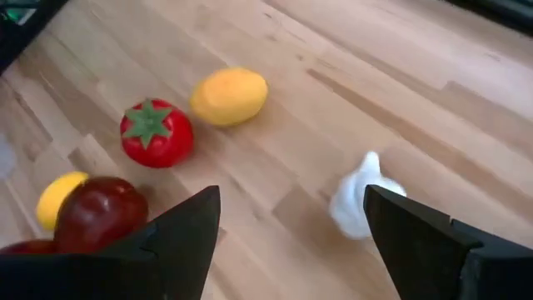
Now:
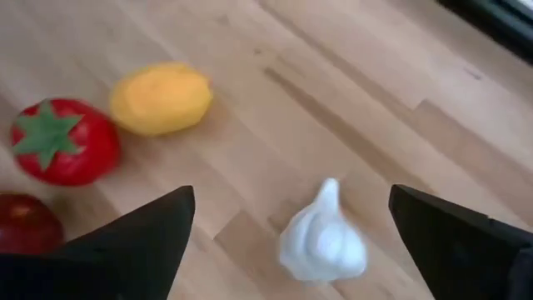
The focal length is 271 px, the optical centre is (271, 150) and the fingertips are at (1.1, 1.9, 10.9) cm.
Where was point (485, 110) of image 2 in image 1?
[509, 85]
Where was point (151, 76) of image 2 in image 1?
[221, 76]
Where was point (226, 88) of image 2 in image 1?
[276, 87]
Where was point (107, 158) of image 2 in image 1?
[184, 147]
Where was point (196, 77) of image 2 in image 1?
[257, 75]
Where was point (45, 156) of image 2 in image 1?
[145, 139]
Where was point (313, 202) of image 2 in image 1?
[357, 171]
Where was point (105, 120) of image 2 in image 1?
[183, 116]
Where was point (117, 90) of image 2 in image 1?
[195, 89]
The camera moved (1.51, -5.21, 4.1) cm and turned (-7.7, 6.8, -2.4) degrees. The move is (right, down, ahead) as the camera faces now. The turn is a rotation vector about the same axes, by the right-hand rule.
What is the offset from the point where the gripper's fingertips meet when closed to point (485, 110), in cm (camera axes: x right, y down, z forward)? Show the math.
Match in image 1: (509, 85)
Lens distortion: small
Corrected for the turn = (509, 85) rotated by (7.7, -6.8, 2.4) degrees = (468, 62)
Disparity in y = 62 - 110 = -48 px
Pixels from centre = 62 - 150 = -88 px
Depth = (focal length * move down - pixels from centre * move ahead) / disparity = (271 * (-5.21) - (-88) * 4.1) / (-48) = (-1411.91 - (-360.8)) / (-48) = -1051.11 / (-48) = 21.9 cm
Right of the camera ≈ 17.5 cm
Down from the camera ≈ -3.3 cm
Offset = (right, down, depth) - fingertips = (17.5, -3.3, 21.9) - (1.1, 1.9, 10.9) = (16.4, -5.2, 11.0) cm
Between the fingers? no
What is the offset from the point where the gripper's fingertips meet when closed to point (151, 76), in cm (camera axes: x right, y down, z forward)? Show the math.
Match in image 1: (221, 76)
Lens distortion: small
Corrected for the turn = (221, 76) rotated by (7.7, -6.8, 2.4) degrees = (188, 29)
Disparity in y = 29 - 76 = -47 px
Pixels from centre = 29 - 150 = -121 px
Depth = (focal length * move down - pixels from centre * move ahead) / disparity = (271 * (-5.21) - (-121) * 4.1) / (-47) = (-1411.91 - (-496.1)) / (-47) = -915.81 / (-47) = 19.5 cm
Right of the camera ≈ -8.7 cm
Down from the camera ≈ -5.4 cm
Offset = (right, down, depth) - fingertips = (-8.7, -5.4, 19.5) - (1.1, 1.9, 10.9) = (-9.8, -7.3, 8.6) cm
Between the fingers? no
